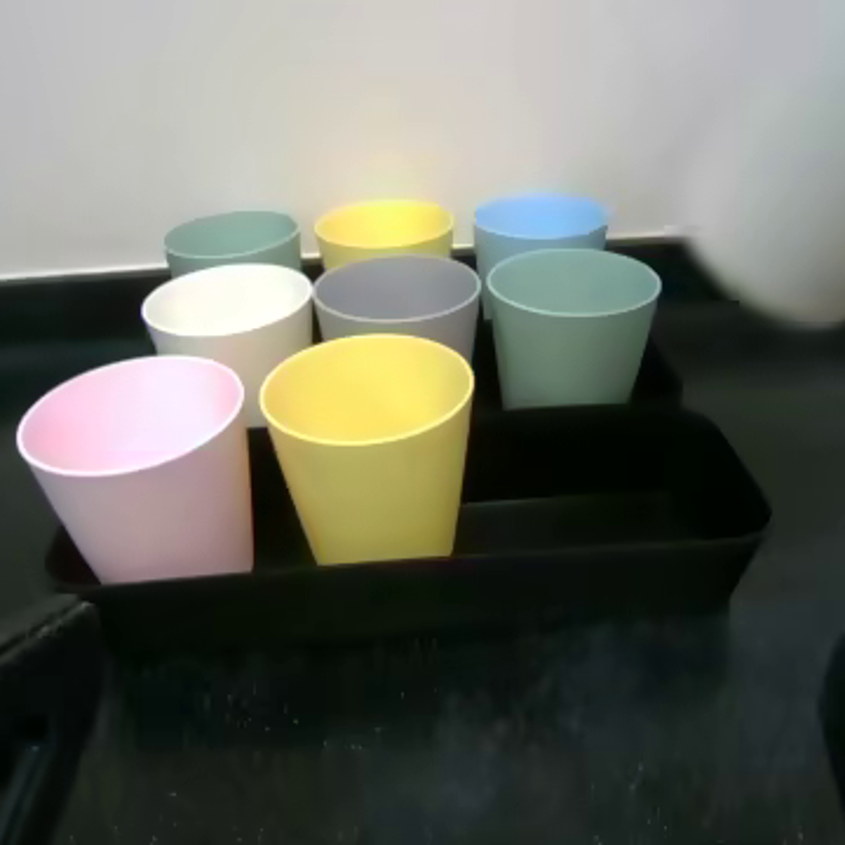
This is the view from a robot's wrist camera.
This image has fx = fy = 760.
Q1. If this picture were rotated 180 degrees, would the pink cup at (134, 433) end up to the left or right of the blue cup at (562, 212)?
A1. right

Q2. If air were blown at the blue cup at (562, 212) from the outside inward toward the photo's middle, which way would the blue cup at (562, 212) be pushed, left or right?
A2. left

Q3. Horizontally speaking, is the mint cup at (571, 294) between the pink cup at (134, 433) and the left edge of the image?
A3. no

